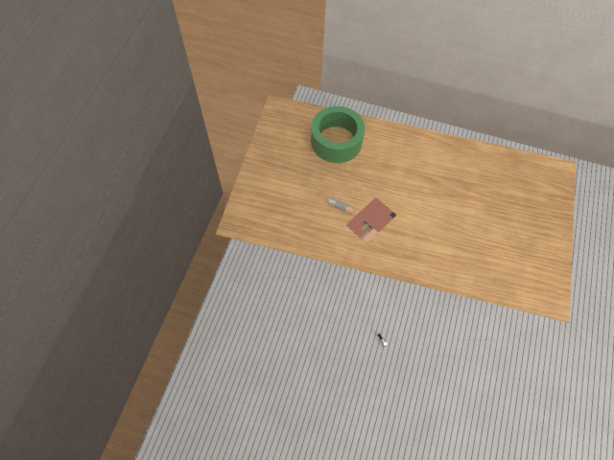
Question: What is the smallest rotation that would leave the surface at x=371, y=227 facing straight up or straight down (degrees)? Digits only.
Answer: 0

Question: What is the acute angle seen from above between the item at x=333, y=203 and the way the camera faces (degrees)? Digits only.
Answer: 66

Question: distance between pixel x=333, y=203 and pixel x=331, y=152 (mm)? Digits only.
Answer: 104

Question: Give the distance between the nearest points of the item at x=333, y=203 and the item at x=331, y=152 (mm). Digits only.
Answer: 86

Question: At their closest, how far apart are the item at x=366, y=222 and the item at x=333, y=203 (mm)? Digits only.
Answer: 7

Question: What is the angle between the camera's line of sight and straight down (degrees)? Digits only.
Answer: 26

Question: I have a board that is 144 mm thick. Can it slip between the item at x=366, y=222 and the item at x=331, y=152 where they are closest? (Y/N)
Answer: N

